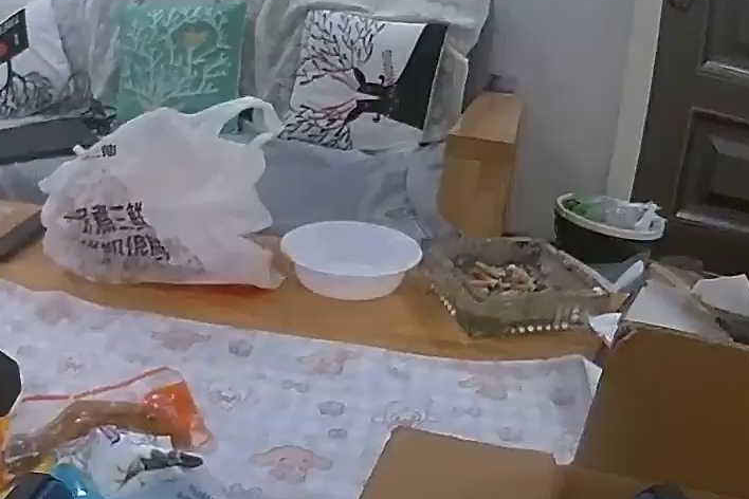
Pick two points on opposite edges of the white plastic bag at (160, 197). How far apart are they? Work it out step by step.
Actual size ~ 16.3 cm
Edges: (159, 108), (161, 281)
Size in the image = sqrt((161 - 159)**2 + (281 - 108)**2) = 173 px
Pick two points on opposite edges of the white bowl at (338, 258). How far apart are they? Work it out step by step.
Actual size ~ 13.0 cm
Edges: (291, 260), (420, 260)
Size in the image = 420 - 291 = 129 px
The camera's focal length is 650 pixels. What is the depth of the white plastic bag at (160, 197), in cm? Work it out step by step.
Depth = focal length * actual size / size in the image = 650 * 16.3 / 173 = 61.2 cm
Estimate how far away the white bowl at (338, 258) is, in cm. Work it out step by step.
Depth = focal length * actual size / size in the image = 650 * 13.0 / 129 = 65.5 cm
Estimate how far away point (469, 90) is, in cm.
168.5
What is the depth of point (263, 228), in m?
0.665
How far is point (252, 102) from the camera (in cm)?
57.4
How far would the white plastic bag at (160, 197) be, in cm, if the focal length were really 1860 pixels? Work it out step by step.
Depth = focal length * actual size / size in the image = 1860 * 16.3 / 173 = 175.2 cm
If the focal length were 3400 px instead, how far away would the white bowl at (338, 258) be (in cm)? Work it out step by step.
Depth = focal length * actual size / size in the image = 3400 * 13.0 / 129 = 342.6 cm
